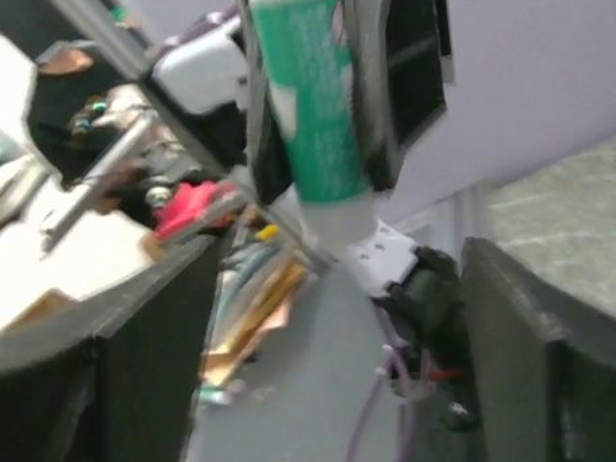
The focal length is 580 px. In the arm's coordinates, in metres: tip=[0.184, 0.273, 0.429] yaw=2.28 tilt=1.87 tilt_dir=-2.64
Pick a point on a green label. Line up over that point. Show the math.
Green label: at (302, 38)
Going straight down, the gripper lands at: (343, 249)
Error right in the picture ~ 0.025 m (measured in the arm's xy plane; from this camera angle, the point appears left of the landing spot)
Error up in the picture ~ -0.002 m
Picture right, in the arm's axes = (cos(yaw), sin(yaw)) = (cos(2.28), sin(2.28)) = (-0.651, 0.759)
Picture up, in the arm's axes = (-sin(yaw), cos(yaw)) = (-0.759, -0.651)
Move = error right * picture right + error up * picture up = 0.025 * (-0.651, 0.759) + (-0.002) * (-0.759, -0.651) = (-0.015, 0.020) m
Goal = tip + move = (0.184, 0.273) + (-0.015, 0.020) = (0.169, 0.293) m
Length of the move = sqrt((-0.015)**2 + 0.020**2) = 0.025 m
Lined up already (within 0.02 m)? 0.025 >= 0.02, so no
